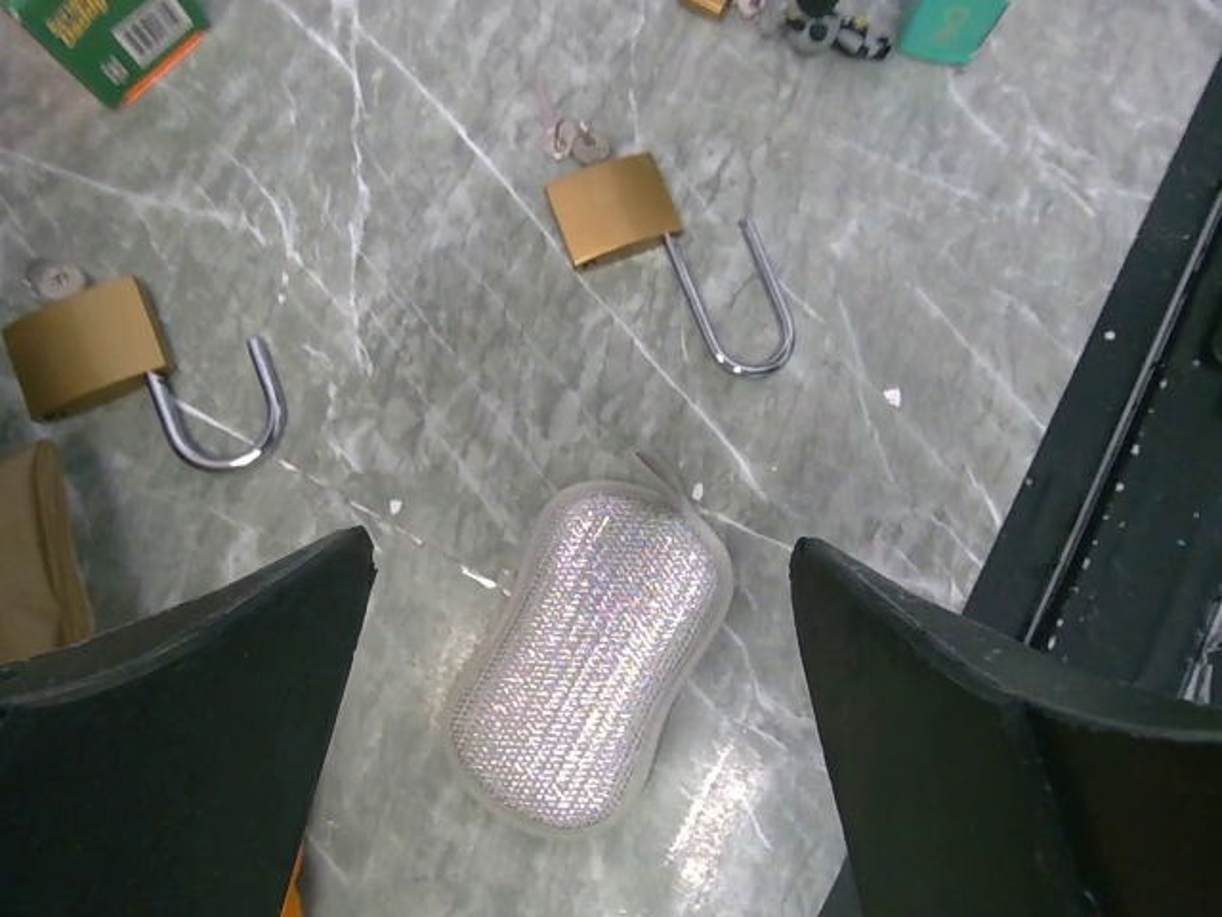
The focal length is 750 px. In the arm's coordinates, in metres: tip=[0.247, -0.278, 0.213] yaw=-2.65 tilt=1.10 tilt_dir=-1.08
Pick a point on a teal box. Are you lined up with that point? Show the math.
Teal box: at (940, 29)
Spot straight below the gripper: (597, 596)
Offset right in the picture: about 0.169 m
Offset up in the picture: about 0.283 m
Picture right, in the arm's axes = (cos(yaw), sin(yaw)) = (cos(-2.65), sin(-2.65)) = (-0.882, -0.472)
Picture up, in the arm's axes = (-sin(yaw), cos(yaw)) = (0.472, -0.882)
Move = offset right * picture right + offset up * picture up = 0.169 * (-0.882, -0.472) + 0.283 * (0.472, -0.882) = (-0.015, -0.329) m
Goal = tip + move = (0.247, -0.278) + (-0.015, -0.329) = (0.232, -0.607) m
Distance to move = sqrt((-0.015)^2 + (-0.329)^2) = 0.329 m
Lined up (within 0.02 m)? 0.329 >= 0.02, so no
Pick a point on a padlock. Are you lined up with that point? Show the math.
Padlock: at (90, 344)
Spot straight below the gripper: (597, 596)
Offset right in the picture: about -0.243 m
Offset up in the picture: about 0.112 m
Picture right, in the arm's axes = (cos(yaw), sin(yaw)) = (cos(-2.65), sin(-2.65)) = (-0.882, -0.472)
Picture up, in the arm's axes = (-sin(yaw), cos(yaw)) = (0.472, -0.882)
Move = offset right * picture right + offset up * picture up = -0.243 * (-0.882, -0.472) + 0.112 * (0.472, -0.882) = (0.267, 0.016) m
Goal = tip + move = (0.247, -0.278) + (0.267, 0.016) = (0.514, -0.262) m
Distance to move = sqrt(0.267^2 + 0.016^2) = 0.267 m
Lined up (within 0.02 m)? 0.267 >= 0.02, so no
